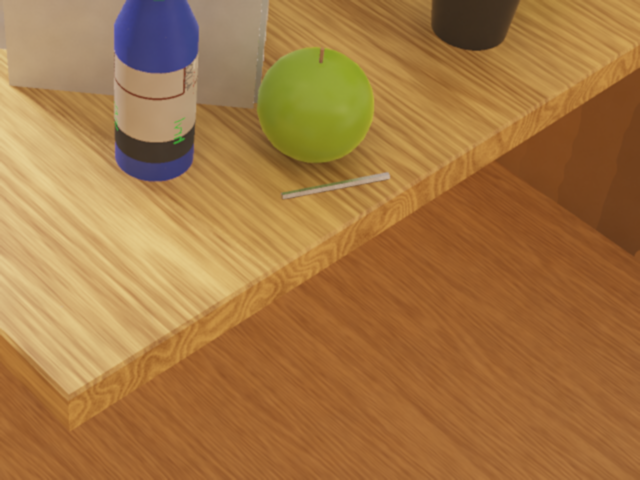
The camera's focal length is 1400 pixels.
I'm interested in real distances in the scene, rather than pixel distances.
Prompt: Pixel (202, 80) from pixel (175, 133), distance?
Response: Just about 7.7 cm.

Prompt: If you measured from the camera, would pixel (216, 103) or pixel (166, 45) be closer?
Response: Pixel (166, 45) is nearer the lens.

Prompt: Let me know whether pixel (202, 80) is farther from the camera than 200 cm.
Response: Nope.

